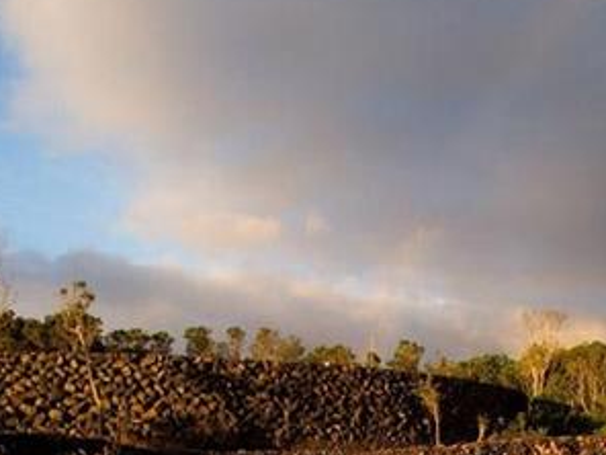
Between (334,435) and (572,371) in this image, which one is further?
(572,371)

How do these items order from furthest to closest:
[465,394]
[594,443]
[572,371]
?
[572,371], [465,394], [594,443]

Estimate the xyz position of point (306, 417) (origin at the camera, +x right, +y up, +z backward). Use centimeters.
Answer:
(7, -533, -3165)

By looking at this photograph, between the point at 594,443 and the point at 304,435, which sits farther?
the point at 304,435

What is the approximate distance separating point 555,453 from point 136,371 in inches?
458

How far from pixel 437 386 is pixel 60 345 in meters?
12.1

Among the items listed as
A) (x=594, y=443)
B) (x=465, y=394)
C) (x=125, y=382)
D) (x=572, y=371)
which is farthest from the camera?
(x=572, y=371)

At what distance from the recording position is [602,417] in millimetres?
36805

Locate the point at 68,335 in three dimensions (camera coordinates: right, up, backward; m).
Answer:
(-7.55, -3.47, -35.83)

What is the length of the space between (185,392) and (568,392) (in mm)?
18463

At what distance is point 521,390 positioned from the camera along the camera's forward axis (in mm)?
40798

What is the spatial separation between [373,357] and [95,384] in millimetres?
14709

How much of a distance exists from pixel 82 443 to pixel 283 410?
8232mm

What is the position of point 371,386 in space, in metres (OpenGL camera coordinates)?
(2.02, -4.72, -33.57)

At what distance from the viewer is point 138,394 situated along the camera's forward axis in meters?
30.3

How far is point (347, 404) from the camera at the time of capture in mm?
32624

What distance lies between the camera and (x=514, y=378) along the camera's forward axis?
153 feet

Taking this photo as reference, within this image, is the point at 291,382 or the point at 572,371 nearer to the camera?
the point at 291,382

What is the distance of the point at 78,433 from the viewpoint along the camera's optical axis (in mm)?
28983

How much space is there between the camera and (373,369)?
34.3 m

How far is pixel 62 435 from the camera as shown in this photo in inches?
992

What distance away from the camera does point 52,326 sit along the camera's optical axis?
37.0 metres

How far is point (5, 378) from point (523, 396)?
18494mm
